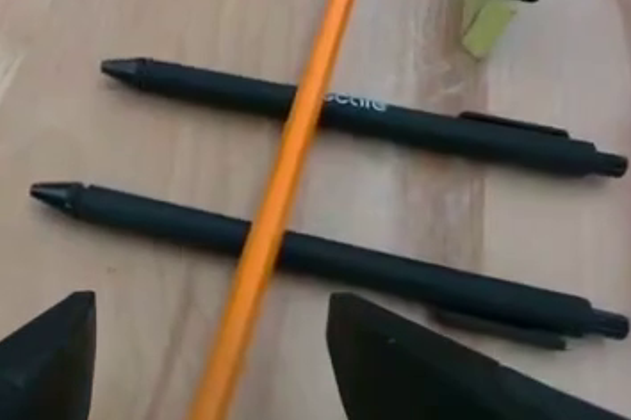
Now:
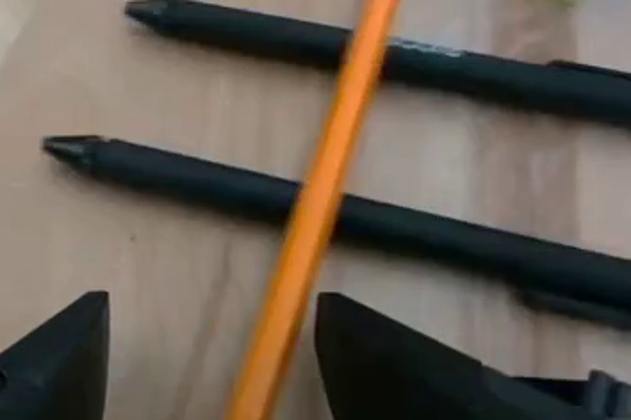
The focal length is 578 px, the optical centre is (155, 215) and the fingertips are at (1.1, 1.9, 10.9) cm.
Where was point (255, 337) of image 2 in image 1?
[212, 353]
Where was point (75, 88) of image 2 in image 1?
[59, 138]
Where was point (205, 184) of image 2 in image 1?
[171, 223]
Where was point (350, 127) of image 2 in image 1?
[292, 172]
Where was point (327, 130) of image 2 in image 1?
[273, 175]
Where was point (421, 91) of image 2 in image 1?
[355, 138]
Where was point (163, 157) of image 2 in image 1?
[135, 201]
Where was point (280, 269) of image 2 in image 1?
[233, 295]
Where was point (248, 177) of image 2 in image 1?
[207, 217]
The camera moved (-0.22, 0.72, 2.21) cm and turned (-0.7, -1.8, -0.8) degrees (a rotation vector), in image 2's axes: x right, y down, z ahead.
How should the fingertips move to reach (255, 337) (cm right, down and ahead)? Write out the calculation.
Same point in image 1: (212, 353)
Lens distortion: small
With the camera's turn undone = (212, 353) rotated by (0.7, 1.8, 0.8) degrees = (228, 347)
Shift in x = 228 − 255 = -27 px
Pixels from centre = 228 − 155 = 73 px
Depth = (focal length × move right − pixels from centre × move ahead) ÷ shift = (578 × (-0.22) − 73 × 2.21) ÷ (-27) = (-127.16 − 161.33) ÷ (-27) = -288.49 ÷ (-27) = 10.7 cm
Right of the camera = (x − centre x) × depth ÷ focal length = (255 − 155) × 10.7 ÷ 578 = 1.9 cm
Down from the camera = (y − centre y) × depth ÷ focal length = (337 − 215) × 10.7 ÷ 578 = 2.3 cm
Offset = (right, down, depth) − fingertips = (1.9, 2.3, 10.7) − (1.1, 1.9, 10.9) = (0.8, 0.4, -0.2) cm
Between the fingers? yes
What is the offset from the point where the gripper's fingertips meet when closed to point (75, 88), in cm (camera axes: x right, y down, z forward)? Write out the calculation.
Same point in image 1: (59, 138)
Lens distortion: small
With the camera's turn undone = (59, 138) rotated by (0.7, 1.8, 0.8) degrees = (79, 130)
Shift in y = 130 − 88 = 42 px
Pixels from centre = 130 − 215 = -85 px
Depth = (focal length × move down − pixels from centre × move ahead) ÷ shift = (578 × 0.72 − (-85) × 2.21) ÷ 42 = (416.16 − (-187.85)) ÷ 42 = 604.01 ÷ 42 = 14.4 cm
Right of the camera = (x − centre x) × depth ÷ focal length = (75 − 155) × 14.4 ÷ 578 = -2.0 cm
Down from the camera = (y − centre y) × depth ÷ focal length = (88 − 215) × 14.4 ÷ 578 = -3.2 cm
Offset = (right, down, depth) − fingertips = (-2.0, -3.2, 14.4) − (1.1, 1.9, 10.9) = (-3.1, -5.1, 3.5) cm
Between the fingers? no
